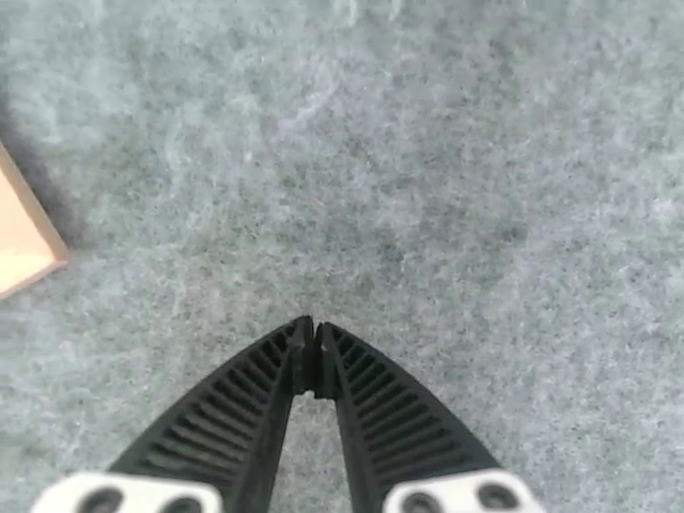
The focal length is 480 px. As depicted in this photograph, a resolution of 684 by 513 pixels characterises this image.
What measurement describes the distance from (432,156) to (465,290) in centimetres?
4.2

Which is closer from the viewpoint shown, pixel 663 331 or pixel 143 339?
pixel 143 339

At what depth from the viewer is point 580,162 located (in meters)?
0.154

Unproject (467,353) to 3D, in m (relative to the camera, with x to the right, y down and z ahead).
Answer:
(0.041, 0.032, 0.152)

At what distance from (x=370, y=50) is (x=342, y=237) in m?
0.056

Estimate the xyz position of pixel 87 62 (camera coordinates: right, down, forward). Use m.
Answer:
(-0.069, -0.052, 0.135)

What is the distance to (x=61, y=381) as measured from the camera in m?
0.137

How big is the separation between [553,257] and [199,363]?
113mm

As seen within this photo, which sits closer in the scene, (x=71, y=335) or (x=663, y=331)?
(x=71, y=335)

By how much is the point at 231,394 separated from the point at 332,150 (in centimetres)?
7.6

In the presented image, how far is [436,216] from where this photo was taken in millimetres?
148

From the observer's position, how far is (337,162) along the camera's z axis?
0.144m

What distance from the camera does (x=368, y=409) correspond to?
9.8 centimetres

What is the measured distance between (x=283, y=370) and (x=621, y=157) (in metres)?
0.126

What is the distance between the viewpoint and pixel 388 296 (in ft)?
0.484

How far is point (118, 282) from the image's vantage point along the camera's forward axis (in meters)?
0.138

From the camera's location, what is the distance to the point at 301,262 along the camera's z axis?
144 mm

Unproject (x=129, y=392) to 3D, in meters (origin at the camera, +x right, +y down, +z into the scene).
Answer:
(-0.059, 0.040, 0.139)

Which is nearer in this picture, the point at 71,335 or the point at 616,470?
the point at 71,335

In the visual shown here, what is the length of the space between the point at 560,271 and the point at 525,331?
0.022m

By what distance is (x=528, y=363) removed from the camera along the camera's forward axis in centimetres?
15.4
